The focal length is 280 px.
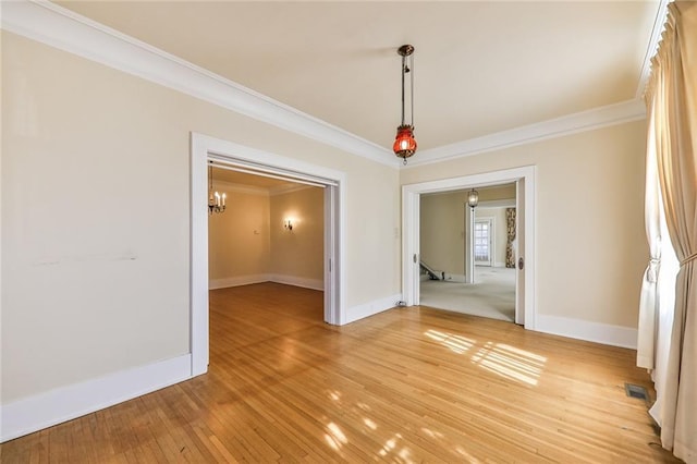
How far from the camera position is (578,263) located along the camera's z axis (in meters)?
3.46

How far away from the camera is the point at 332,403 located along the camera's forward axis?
83.3 inches

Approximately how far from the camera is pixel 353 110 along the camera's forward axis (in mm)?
3258

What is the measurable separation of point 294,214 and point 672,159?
680 centimetres

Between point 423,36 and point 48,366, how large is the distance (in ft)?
11.3

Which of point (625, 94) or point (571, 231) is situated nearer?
point (625, 94)

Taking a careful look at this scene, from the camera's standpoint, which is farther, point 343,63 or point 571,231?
point 571,231

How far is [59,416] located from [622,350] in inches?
202

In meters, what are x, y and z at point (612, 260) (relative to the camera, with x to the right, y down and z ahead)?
(3.08, 0.34, 3.24)

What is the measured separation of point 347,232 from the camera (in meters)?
4.11

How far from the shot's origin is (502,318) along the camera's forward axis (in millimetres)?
4305

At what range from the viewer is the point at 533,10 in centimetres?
179

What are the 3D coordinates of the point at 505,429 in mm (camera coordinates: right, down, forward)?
(1037, 1302, 1830)

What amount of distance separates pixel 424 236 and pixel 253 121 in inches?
271

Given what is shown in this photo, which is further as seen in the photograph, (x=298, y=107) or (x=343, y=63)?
(x=298, y=107)

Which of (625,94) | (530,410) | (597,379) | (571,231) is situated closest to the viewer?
(530,410)

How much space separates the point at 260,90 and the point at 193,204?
4.30ft

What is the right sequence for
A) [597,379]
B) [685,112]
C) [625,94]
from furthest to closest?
1. [625,94]
2. [597,379]
3. [685,112]

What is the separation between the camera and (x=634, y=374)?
2.54 meters

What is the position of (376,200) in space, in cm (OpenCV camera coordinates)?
(47, -52, 466)

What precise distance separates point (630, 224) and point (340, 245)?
342 centimetres

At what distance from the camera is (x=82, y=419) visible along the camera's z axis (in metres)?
1.92

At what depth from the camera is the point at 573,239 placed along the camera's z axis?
11.4 feet
